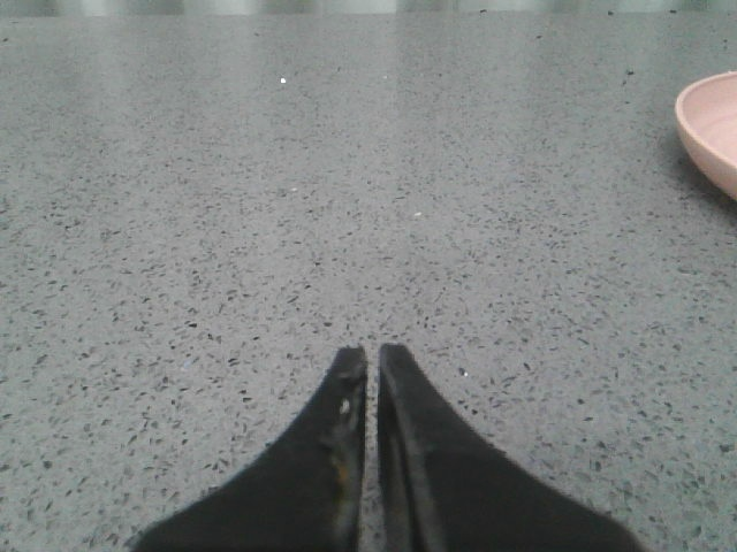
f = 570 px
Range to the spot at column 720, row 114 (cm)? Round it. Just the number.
31
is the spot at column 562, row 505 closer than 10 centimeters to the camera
yes
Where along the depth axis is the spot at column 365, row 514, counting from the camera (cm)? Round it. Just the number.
14
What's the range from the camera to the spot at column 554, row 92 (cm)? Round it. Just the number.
39
